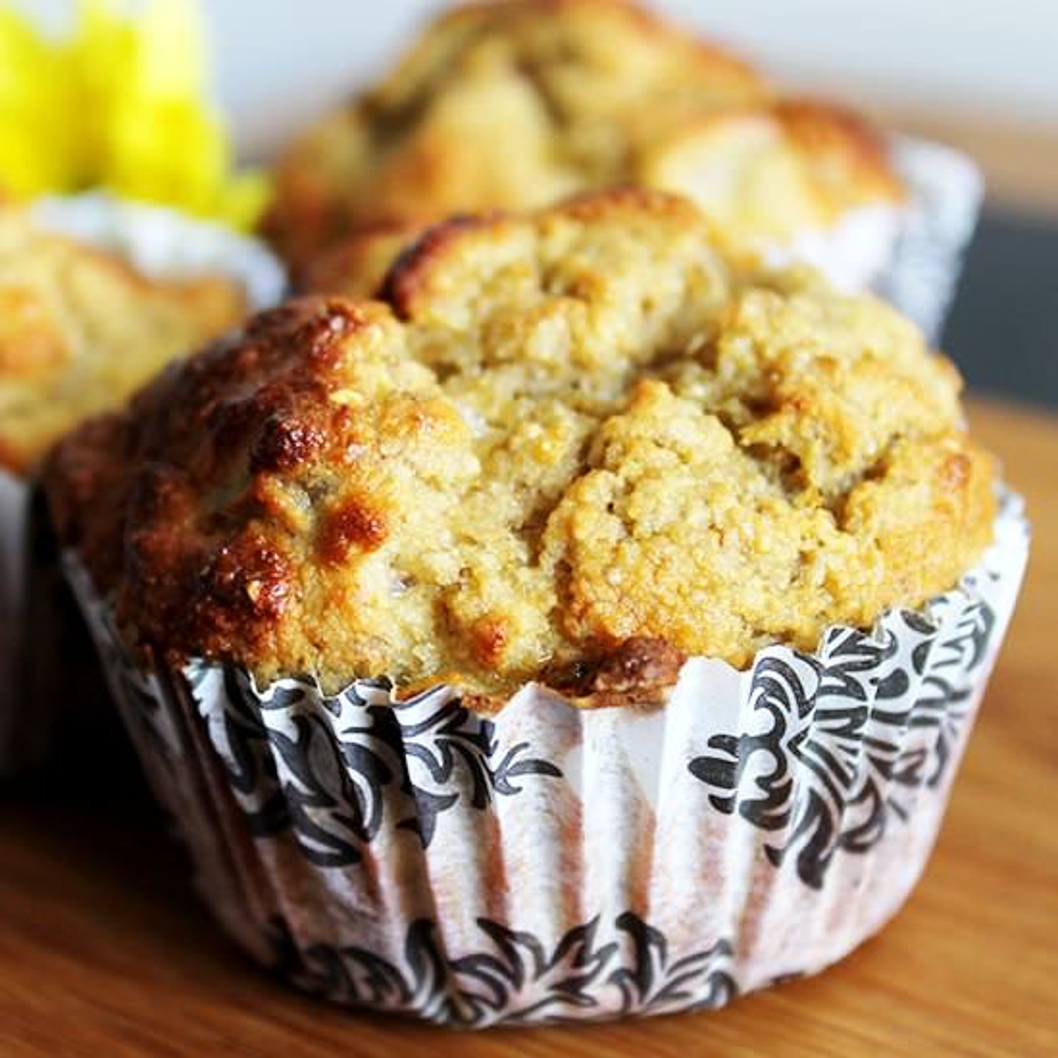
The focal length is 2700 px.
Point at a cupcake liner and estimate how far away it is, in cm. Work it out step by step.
Location: (574, 812)
Edge pixels: (189, 843), (951, 781)
Apparent span = sqrt((951 - 189)**2 + (843 - 781)**2) = 765 px
Real span ~ 5.8 cm
Distance from the camera = focal length * real span / apparent span = 2700 * 5.8 / 765 = 20.5 cm
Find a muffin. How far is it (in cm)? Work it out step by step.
Location: (553, 614)
Edge pixels: (99, 637), (1014, 591)
Apparent span = sqrt((1014 - 99)**2 + (637 - 591)**2) = 916 px
Real span ~ 6.9 cm
Distance from the camera = focal length * real span / apparent span = 2700 * 6.9 / 916 = 20.3 cm
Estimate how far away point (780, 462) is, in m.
0.204
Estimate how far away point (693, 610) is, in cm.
19.4
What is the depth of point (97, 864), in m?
0.236
